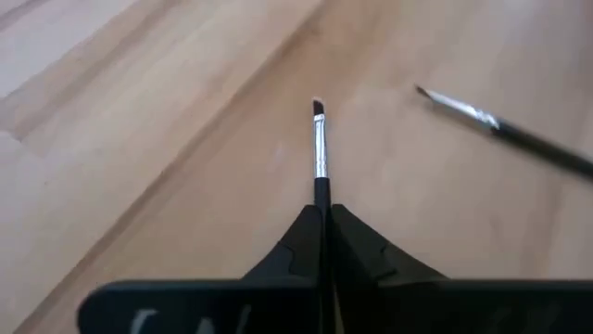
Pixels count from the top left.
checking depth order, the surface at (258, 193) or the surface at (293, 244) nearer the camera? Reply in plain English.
It's the surface at (293, 244).
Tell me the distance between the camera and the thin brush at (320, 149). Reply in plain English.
About 4.5 in.
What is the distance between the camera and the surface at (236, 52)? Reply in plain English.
I'd say 5.5 in.
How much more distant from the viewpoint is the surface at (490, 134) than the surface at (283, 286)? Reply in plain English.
By about 3.1 in.
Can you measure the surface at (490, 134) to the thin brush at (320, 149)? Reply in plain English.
I get 2.6 in.
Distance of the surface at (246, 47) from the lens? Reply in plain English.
Close to 5.5 in.
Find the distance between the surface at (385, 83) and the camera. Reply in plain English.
I'd estimate 5.0 in.
